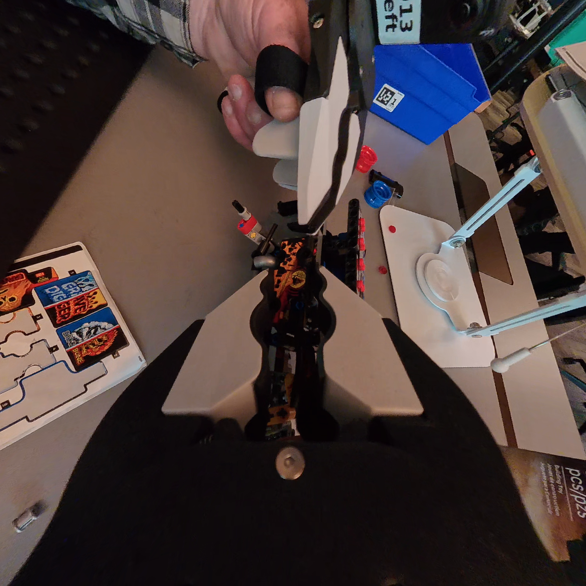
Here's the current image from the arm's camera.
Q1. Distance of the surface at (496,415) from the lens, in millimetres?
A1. 306mm

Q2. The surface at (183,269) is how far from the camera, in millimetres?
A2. 210mm

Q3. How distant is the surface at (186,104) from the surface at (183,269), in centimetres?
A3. 19.7cm

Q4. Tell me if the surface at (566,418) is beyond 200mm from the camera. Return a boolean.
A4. true

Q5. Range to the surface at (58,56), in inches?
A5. 8.1in

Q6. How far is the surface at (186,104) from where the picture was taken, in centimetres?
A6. 27.0cm

